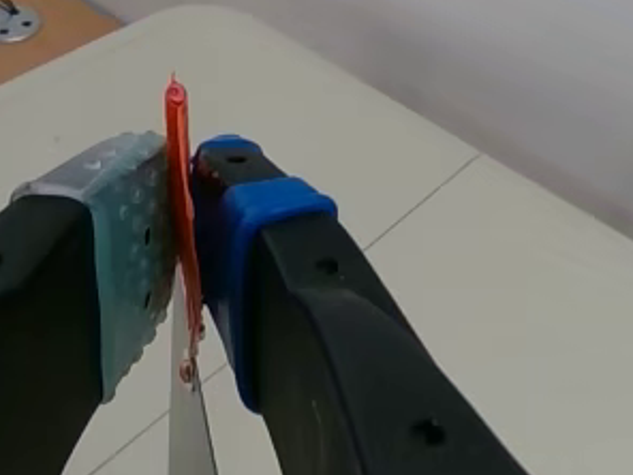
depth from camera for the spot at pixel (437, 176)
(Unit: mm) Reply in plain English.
The estimated depth of the spot at pixel (437, 176) from the camera is 551mm.

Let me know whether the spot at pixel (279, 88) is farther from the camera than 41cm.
yes

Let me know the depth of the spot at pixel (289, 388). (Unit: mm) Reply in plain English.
Measured from the camera, the spot at pixel (289, 388) is 90mm away.

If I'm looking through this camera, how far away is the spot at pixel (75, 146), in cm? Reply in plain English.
In camera coordinates, the spot at pixel (75, 146) has a depth of 53.4cm.

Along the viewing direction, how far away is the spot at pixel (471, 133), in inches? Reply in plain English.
In this image, the depth of the spot at pixel (471, 133) is roughly 29.5in.

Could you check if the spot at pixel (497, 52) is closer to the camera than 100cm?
yes

